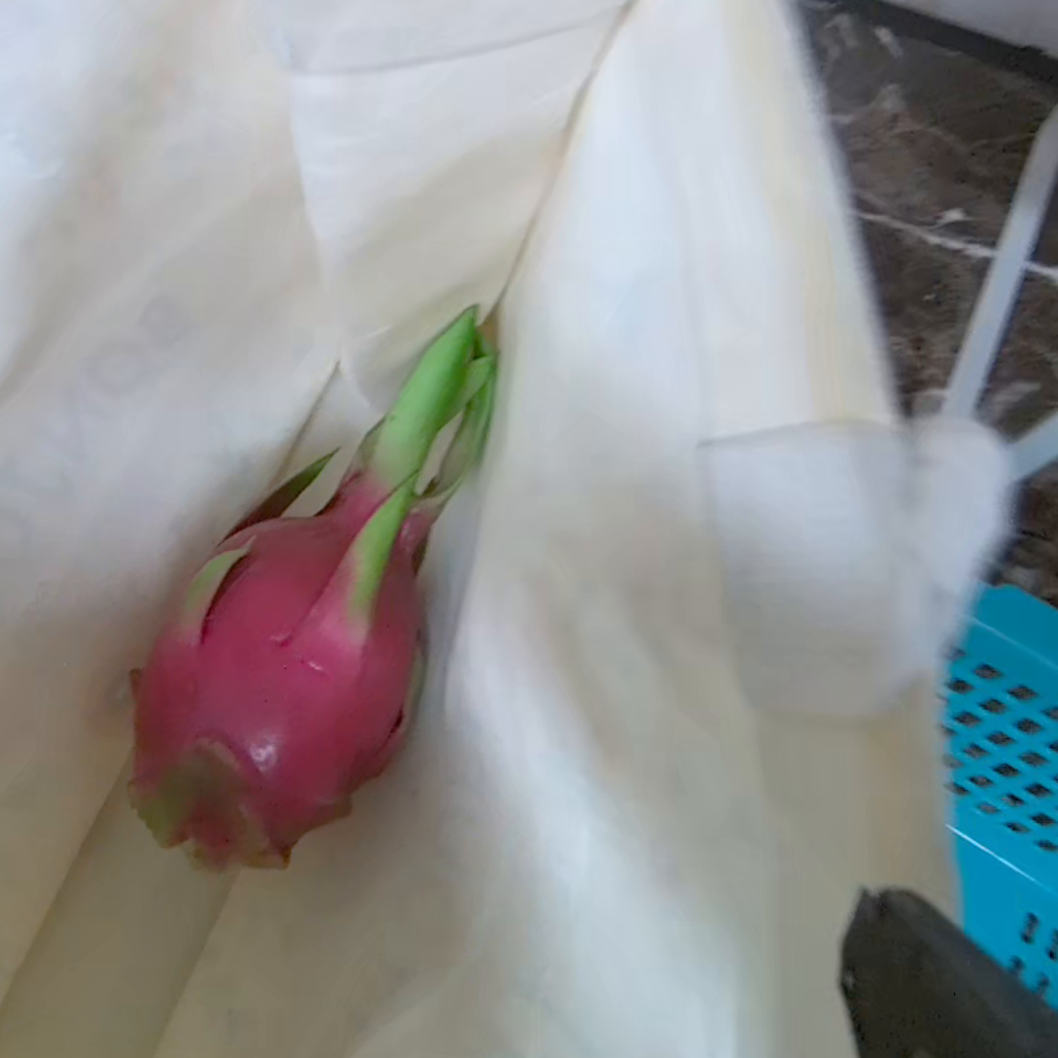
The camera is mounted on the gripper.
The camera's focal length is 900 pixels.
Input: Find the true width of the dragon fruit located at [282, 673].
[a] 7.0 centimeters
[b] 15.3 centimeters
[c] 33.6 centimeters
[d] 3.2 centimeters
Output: [a]
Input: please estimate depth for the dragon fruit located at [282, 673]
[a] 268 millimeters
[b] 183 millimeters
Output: [a]
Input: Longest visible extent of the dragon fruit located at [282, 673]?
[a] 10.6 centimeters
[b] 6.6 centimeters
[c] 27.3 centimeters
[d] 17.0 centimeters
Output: [d]
